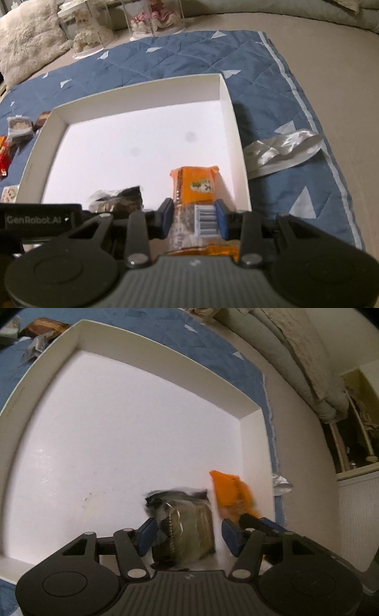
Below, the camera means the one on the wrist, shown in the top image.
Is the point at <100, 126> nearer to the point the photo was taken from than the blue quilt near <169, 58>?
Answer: yes
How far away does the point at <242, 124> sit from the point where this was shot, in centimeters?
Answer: 27.9 cm
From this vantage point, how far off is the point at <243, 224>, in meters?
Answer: 0.081 m
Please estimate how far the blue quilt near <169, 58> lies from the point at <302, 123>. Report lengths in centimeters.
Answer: 31.4 cm
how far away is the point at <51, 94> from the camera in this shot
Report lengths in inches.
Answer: 17.0 in
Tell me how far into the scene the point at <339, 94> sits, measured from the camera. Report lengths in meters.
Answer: 0.304 m
